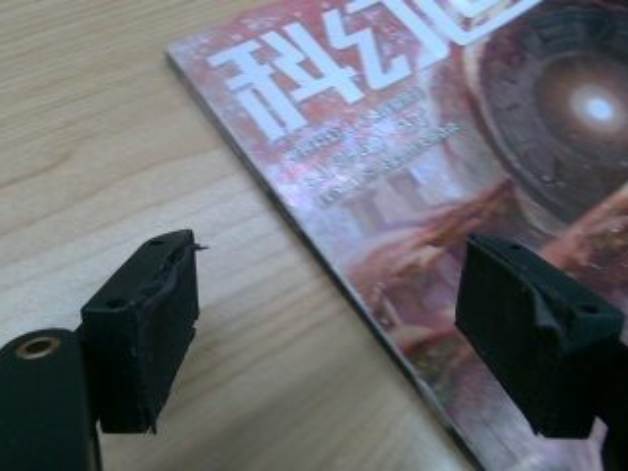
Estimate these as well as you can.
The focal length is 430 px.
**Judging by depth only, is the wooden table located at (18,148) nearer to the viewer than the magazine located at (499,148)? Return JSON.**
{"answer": true}

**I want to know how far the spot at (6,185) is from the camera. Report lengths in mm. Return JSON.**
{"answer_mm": 117}

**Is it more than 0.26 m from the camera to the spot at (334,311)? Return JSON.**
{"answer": false}

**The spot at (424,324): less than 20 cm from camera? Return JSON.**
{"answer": true}

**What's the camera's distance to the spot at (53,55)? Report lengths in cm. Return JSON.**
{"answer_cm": 13.9}

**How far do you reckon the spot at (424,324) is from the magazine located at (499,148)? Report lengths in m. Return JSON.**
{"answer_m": 0.069}

